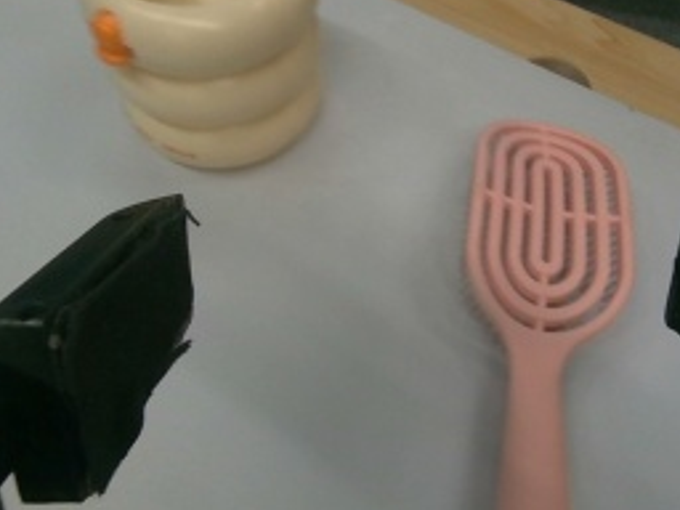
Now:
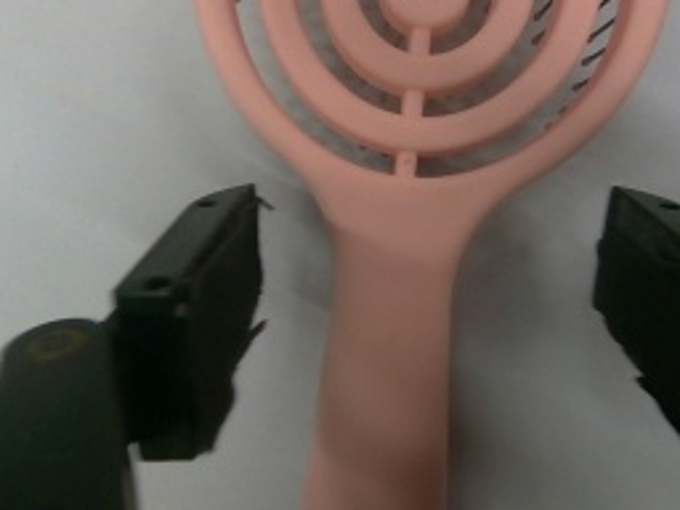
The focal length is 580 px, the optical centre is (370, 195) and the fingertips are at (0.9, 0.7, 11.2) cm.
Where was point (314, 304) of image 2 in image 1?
[488, 407]
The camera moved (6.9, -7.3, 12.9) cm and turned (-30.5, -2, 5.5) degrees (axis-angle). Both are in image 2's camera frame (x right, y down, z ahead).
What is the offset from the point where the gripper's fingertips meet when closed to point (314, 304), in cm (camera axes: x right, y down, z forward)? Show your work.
In image 1: (488, 407)
Lens distortion: small
Corrected for the turn = (488, 407) rotated by (30.5, 2, -5.5) degrees = (509, 76)
Parallax in y = 76 - 304 = -228 px
Pixels from centre = 76 - 195 = -119 px
Depth = (focal length · move down - pixels from centre · move ahead) / parallax = (580 · (-7.3) - (-119) · 12.9) / (-228) = (-4234 - (-1535.1)) / (-228) = -2698.9 / (-228) = 11.8 cm
Right of the camera = (x - centre x) · depth / focal length = (314 - 370) · 11.8 / 580 = -1.1 cm
Down from the camera = (y - centre y) · depth / focal length = (304 - 195) · 11.8 / 580 = 2.2 cm
Offset = (right, down, depth) - fingertips = (-1.1, 2.2, 11.8) - (0.9, 0.7, 11.2) = (-2.0, 1.5, 0.6) cm
Is that point where the fingertips would close? maybe
